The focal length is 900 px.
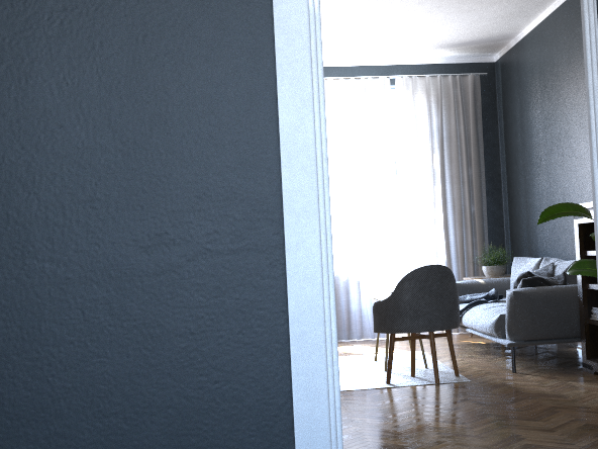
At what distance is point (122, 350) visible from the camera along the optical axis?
77.0 inches

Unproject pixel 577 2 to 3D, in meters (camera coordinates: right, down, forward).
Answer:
(2.26, -1.80, 7.10)

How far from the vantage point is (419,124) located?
9.51m

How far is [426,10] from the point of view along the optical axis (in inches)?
306

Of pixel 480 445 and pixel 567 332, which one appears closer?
pixel 480 445

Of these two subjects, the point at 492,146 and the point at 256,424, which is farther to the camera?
the point at 492,146

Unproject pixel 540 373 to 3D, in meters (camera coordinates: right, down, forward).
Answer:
(1.70, 1.05, 6.17)

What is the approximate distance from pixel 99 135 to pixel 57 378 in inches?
20.6

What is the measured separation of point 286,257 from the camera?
1.94m

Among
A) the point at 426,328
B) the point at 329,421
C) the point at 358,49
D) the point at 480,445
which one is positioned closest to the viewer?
the point at 329,421

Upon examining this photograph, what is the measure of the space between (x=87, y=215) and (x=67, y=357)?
0.99 feet

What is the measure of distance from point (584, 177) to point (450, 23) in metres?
2.07

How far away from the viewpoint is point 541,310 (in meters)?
6.23

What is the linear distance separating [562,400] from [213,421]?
11.8 ft

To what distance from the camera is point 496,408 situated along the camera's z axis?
499cm

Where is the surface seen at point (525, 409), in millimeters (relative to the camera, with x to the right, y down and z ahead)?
(1260, 1027, 4893)

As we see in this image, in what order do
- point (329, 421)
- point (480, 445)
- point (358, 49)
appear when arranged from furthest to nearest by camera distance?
point (358, 49)
point (480, 445)
point (329, 421)

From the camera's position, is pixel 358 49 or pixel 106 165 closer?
pixel 106 165

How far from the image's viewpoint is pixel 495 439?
4.19 meters

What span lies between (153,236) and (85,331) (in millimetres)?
245

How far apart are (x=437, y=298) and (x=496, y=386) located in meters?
0.72

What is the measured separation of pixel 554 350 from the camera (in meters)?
7.44

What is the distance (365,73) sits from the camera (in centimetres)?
973
